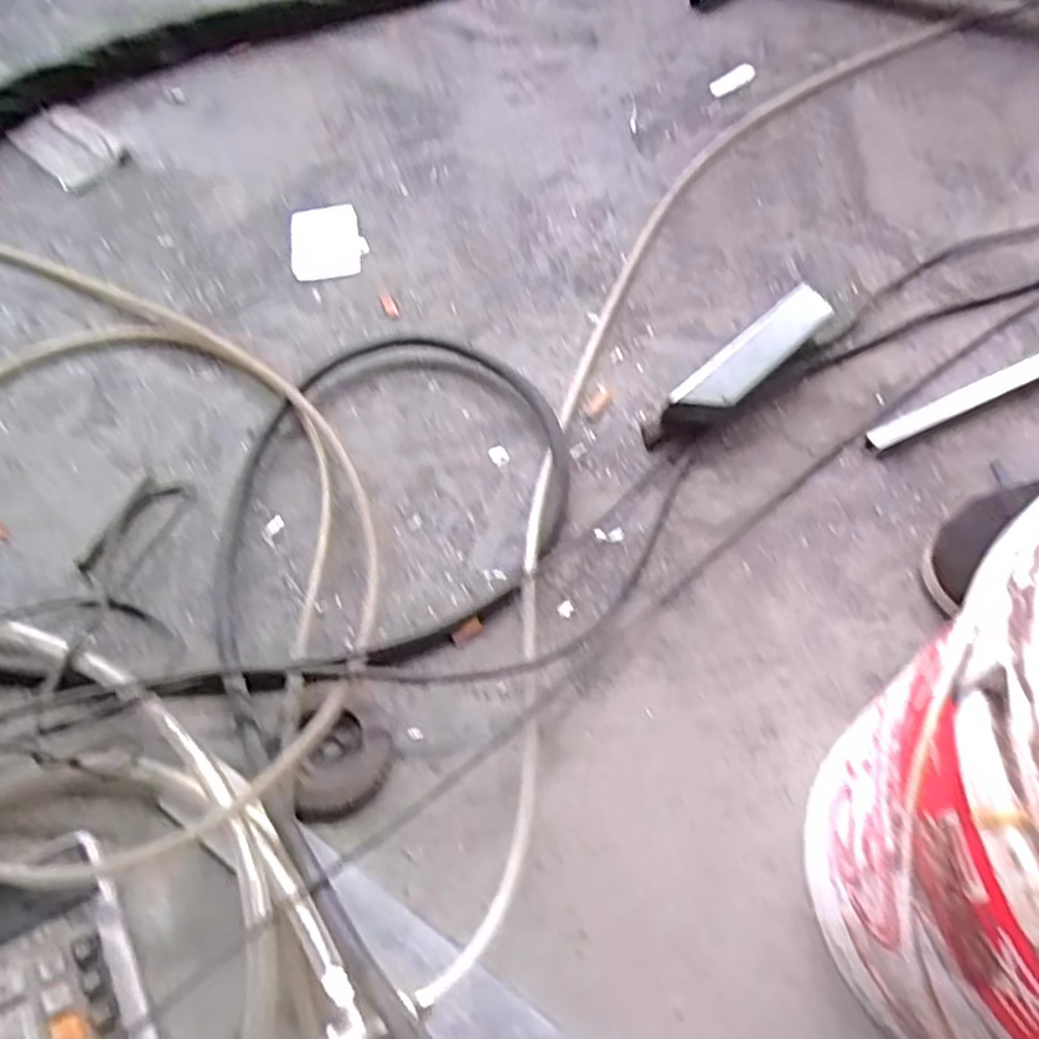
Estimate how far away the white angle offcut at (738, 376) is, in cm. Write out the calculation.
Endpoints: (645, 447), (824, 297)
Actual span ~ 22.0 cm
Span in the image = sqrt((824 - 645)**2 + (447 - 297)**2) = 234 px
Focal length ~ 800 px
Depth = focal length * actual span / span in the image = 800 * 22.0 / 234 = 75.2 cm
